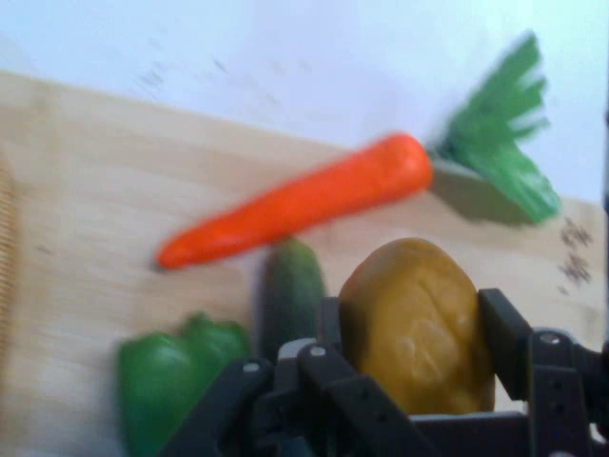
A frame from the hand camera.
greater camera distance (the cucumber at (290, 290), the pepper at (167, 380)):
cucumber
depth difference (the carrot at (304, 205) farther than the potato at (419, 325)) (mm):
172
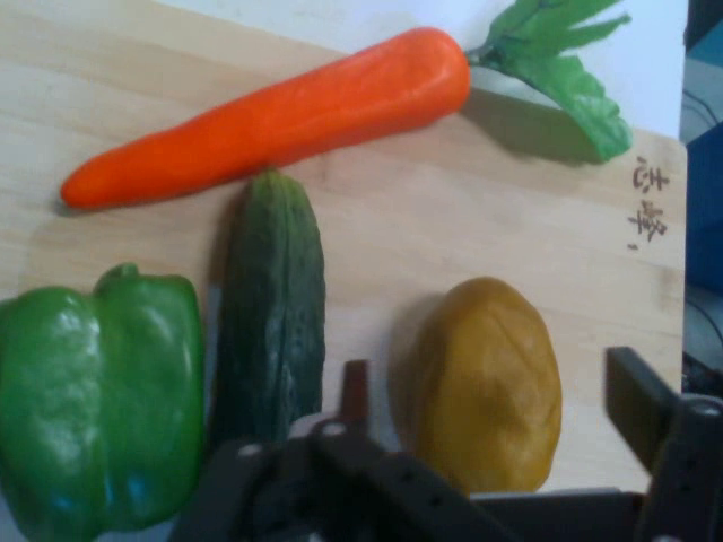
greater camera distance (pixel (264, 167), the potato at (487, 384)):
pixel (264, 167)
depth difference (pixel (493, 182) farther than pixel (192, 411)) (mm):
105
